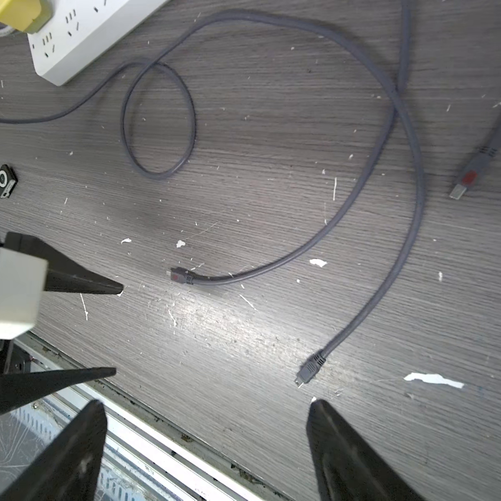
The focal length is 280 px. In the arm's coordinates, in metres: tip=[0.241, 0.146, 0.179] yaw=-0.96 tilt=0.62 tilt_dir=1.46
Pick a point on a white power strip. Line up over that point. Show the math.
White power strip: pixel (86, 25)
Spot straight below the gripper: (306, 304)
Error right in the picture ≈ -0.218 m
Error up in the picture ≈ 0.255 m
Picture right, in the arm's axes = (cos(yaw), sin(yaw)) = (cos(-0.96), sin(-0.96)) = (0.574, -0.819)
Picture up, in the arm's axes = (-sin(yaw), cos(yaw)) = (0.819, 0.574)
Move = error right × picture right + error up × picture up = -0.218 × (0.574, -0.819) + 0.255 × (0.819, 0.574) = (0.084, 0.325) m
Target = tip + move = (0.241, 0.146) + (0.084, 0.325) = (0.325, 0.471) m
Length of the move = √(0.084² + 0.325²) = 0.336 m
Lined up before moving (within 0.02 m)? 0.336 ≥ 0.02, so no
